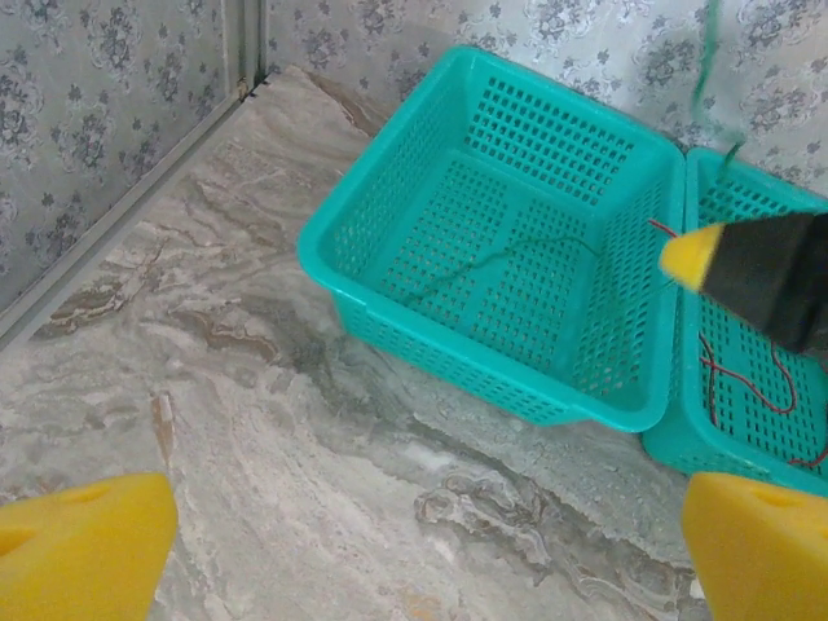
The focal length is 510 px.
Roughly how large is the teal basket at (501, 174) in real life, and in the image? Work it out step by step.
Actual size ~ 26.1 cm
Edge pixels: (358, 161), (673, 315)
Size in pixels = sqrt((673 - 358)**2 + (315 - 161)**2) = 351 px
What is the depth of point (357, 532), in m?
0.338
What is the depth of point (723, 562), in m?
0.082
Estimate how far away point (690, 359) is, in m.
0.356
